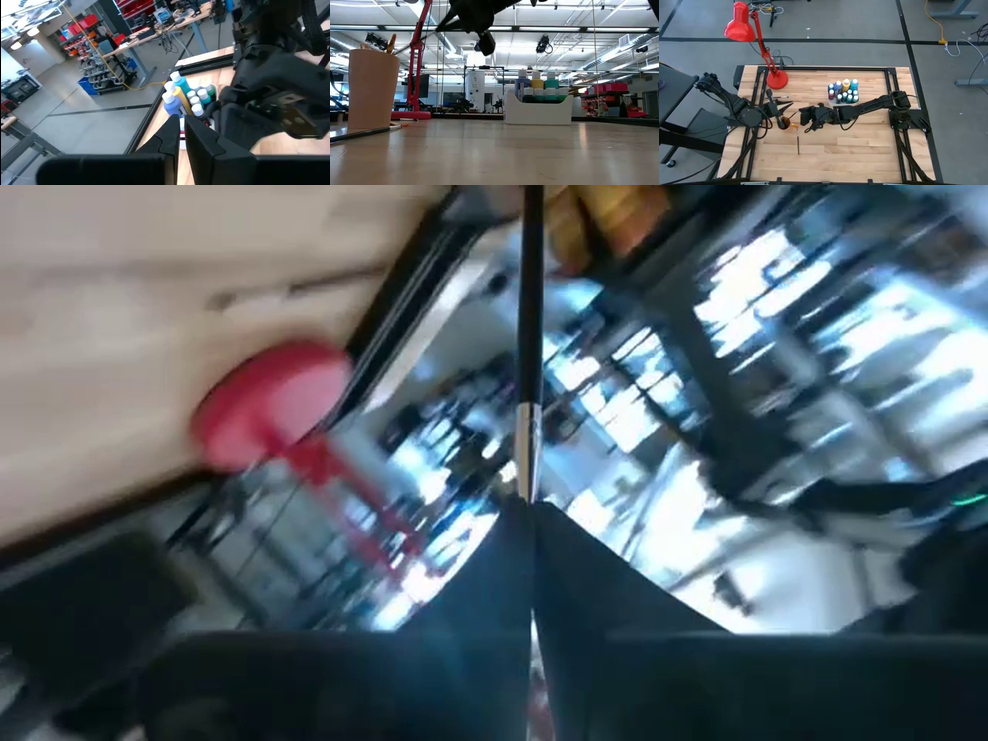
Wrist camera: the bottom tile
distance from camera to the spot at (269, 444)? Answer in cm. About 44.9 cm
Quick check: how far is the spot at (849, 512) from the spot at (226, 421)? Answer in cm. About 47.0 cm
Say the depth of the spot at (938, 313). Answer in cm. About 293.3 cm
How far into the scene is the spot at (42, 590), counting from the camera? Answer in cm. About 184.1 cm
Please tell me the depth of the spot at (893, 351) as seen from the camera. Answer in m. About 3.045 m
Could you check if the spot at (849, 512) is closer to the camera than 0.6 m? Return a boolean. True
